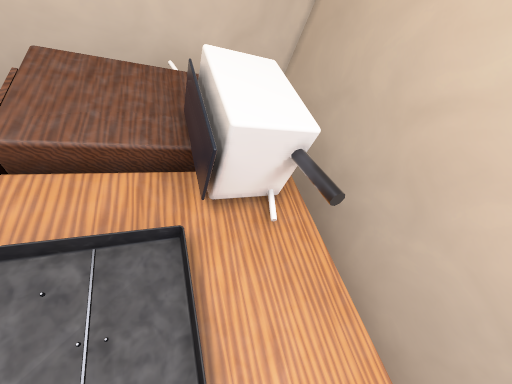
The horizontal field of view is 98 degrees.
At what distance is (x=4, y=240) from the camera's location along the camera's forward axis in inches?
15.98

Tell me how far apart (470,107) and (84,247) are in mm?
1096

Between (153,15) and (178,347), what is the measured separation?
55.74 inches

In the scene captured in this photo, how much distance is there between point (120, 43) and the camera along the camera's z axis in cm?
116.3

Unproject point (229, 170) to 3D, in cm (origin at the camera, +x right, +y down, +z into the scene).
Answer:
(-6.2, -5.0, 51.8)

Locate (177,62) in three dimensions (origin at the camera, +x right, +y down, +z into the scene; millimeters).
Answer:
(-467, -771, 1318)

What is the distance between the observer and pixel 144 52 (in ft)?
4.028

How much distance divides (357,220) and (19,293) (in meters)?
1.148

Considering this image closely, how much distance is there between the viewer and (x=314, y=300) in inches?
20.86

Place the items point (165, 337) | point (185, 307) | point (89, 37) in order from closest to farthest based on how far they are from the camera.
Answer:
point (165, 337), point (185, 307), point (89, 37)

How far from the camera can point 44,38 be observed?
1061 millimetres

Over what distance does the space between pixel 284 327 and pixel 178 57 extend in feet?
4.763

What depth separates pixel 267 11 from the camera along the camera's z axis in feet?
4.073

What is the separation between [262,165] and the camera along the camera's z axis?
54.0cm

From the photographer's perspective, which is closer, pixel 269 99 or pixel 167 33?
pixel 269 99

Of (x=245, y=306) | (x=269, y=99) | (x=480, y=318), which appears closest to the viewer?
(x=245, y=306)

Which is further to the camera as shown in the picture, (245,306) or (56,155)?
(56,155)

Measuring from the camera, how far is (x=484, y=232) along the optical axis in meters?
0.675

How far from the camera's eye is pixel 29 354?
1.090ft

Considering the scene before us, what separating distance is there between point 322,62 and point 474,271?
3.818 feet

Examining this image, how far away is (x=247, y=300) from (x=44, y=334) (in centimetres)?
34.2

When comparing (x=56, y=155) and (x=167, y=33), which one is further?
(x=167, y=33)

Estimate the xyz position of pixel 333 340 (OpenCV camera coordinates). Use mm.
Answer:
(171, 328, 489)
